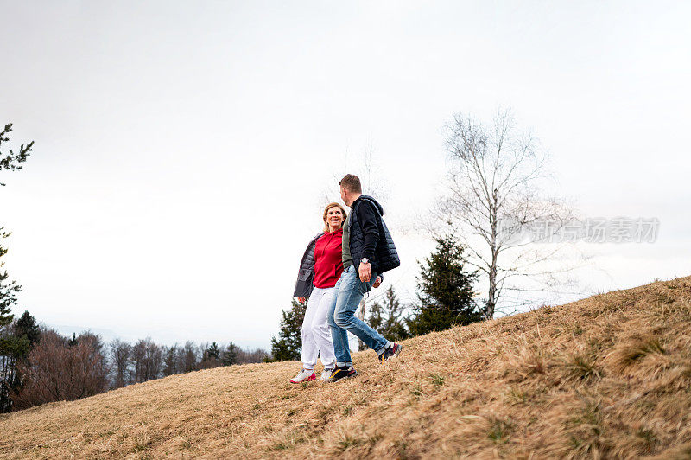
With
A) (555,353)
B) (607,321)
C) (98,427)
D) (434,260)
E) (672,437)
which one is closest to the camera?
(672,437)

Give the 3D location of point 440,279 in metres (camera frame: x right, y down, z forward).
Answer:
(3.85, 2.01, 15.91)

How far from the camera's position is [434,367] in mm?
3836

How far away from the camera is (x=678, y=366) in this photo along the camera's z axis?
2.28 metres

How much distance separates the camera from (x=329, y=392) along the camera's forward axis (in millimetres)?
4336

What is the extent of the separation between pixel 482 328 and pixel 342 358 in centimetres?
198

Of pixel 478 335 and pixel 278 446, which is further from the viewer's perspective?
pixel 478 335

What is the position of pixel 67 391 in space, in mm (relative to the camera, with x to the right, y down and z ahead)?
(-22774, 13211, 32312)

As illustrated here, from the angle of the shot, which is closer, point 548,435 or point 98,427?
point 548,435

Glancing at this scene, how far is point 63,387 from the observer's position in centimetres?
3219

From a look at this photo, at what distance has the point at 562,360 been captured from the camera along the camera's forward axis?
9.10 ft

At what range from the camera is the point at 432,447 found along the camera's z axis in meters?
2.29

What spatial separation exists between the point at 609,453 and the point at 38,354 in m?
43.4

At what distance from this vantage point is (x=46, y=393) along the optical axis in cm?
3167

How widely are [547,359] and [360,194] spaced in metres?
2.94

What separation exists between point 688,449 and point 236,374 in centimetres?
1135

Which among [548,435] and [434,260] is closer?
[548,435]

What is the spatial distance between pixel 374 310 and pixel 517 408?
2213 cm

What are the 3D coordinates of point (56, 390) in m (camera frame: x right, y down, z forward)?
(-23.49, 13.03, 32.03)

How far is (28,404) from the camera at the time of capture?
31.6 m

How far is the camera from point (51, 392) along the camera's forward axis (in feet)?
105

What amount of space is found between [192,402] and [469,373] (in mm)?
5515

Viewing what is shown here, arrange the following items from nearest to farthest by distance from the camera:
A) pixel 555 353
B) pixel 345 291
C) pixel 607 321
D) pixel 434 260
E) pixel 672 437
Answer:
1. pixel 672 437
2. pixel 555 353
3. pixel 607 321
4. pixel 345 291
5. pixel 434 260
